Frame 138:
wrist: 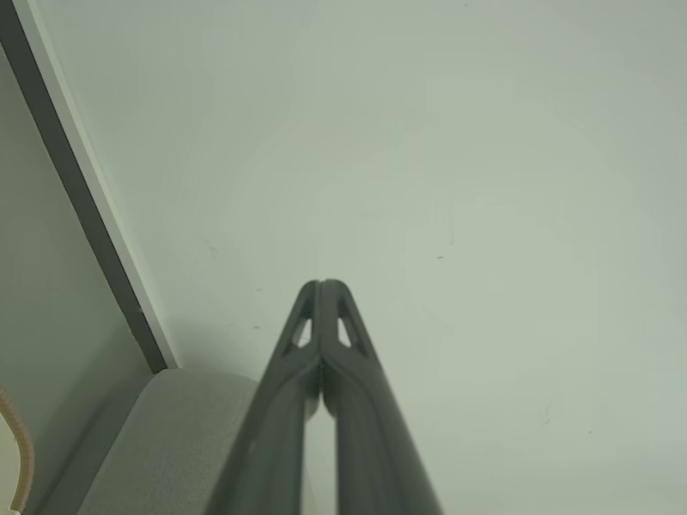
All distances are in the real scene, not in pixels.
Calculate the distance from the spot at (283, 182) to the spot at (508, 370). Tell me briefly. Estimated: 55.5 centimeters.
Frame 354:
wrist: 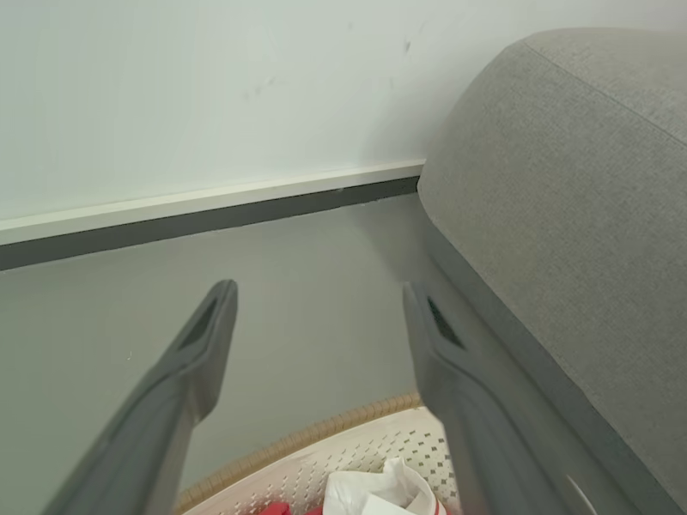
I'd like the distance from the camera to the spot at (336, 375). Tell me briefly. Roughly 49.6 centimeters from the viewpoint.
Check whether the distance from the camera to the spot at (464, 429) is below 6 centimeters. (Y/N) N
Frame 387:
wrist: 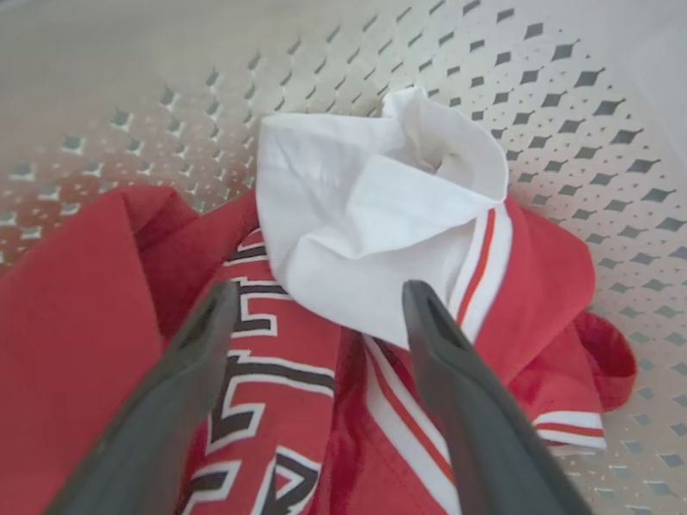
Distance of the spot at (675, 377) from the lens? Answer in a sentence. Its depth is about 16.7 centimeters.
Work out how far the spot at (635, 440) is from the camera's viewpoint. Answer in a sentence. The depth is 16.8 centimeters.
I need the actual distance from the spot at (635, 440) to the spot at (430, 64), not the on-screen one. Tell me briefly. Just about 17.5 centimeters.
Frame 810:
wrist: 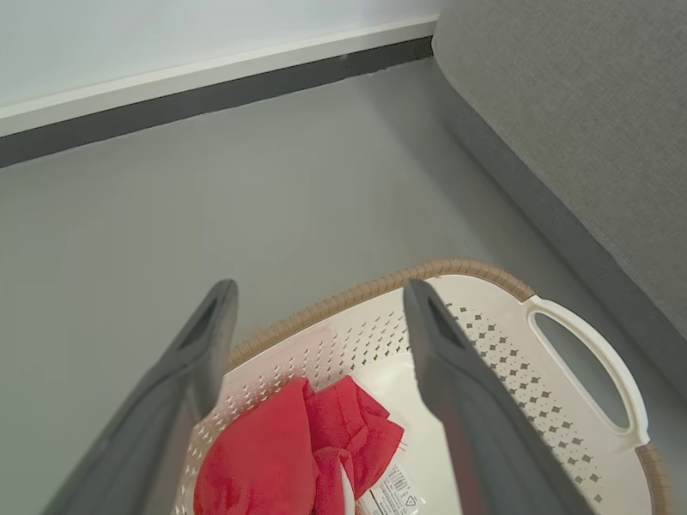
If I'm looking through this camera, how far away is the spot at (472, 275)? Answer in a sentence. The depth is 32.6 centimeters.
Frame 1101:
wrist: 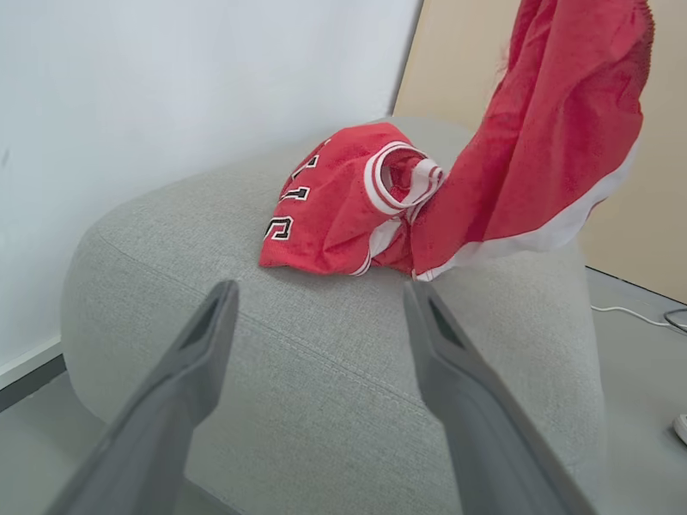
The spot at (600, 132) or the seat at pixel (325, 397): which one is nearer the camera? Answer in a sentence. The spot at (600, 132) sits closer.
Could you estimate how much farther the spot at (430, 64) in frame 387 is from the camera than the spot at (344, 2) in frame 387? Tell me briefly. Roughly 4.1 centimeters.
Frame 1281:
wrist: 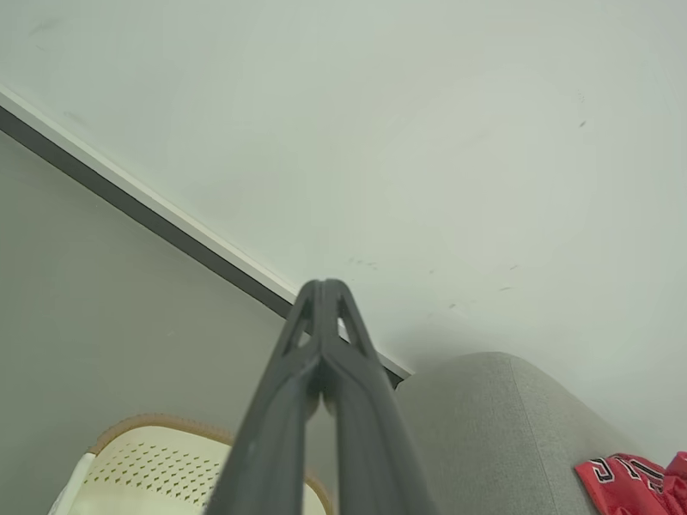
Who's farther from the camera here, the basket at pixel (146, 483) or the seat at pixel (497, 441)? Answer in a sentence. The seat lies farther out.
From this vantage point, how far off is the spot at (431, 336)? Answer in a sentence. It's 84.0 centimeters away.
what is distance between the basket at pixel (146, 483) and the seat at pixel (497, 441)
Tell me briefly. Estimated: 46.1 centimeters.
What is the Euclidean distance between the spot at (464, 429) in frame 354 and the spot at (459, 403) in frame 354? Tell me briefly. ~0.5 centimeters
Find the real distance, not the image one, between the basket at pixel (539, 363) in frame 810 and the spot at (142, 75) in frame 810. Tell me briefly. About 49.7 centimeters.
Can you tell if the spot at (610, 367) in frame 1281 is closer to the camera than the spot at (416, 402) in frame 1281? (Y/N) N
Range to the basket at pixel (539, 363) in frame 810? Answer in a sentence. Its depth is about 31.6 centimeters.
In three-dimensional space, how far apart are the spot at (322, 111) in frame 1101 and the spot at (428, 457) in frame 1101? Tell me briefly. ~89.6 centimeters
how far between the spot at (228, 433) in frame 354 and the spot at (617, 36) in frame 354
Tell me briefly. 56.8 centimeters or so.
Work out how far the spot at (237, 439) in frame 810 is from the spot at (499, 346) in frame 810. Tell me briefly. roughly 21.4 centimeters
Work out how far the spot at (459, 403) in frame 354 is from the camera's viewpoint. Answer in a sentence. I'd estimate 7.9 centimeters.
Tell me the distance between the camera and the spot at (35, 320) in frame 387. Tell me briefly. 11.3 centimeters or so.
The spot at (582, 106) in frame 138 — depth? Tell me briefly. 57.9 centimeters from the camera.
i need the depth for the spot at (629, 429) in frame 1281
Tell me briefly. About 97.4 centimeters.
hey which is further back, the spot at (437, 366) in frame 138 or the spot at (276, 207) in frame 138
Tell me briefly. Looks like the spot at (437, 366) in frame 138.
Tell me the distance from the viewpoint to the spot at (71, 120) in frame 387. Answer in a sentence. It's roughly 10.8 centimeters from the lens.
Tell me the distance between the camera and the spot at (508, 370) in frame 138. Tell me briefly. Roughly 80.7 centimeters from the viewpoint.
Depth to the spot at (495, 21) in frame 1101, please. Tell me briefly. Maybe 125.1 centimeters.
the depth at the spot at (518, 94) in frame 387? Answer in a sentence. It's roughly 17.3 centimeters from the lens.
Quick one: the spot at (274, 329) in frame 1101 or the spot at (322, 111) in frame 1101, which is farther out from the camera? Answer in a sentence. The spot at (322, 111) in frame 1101 is further.
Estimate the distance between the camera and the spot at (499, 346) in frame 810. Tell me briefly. 33.7 centimeters or so.
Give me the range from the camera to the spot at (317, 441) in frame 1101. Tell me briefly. Approximately 33.1 centimeters.
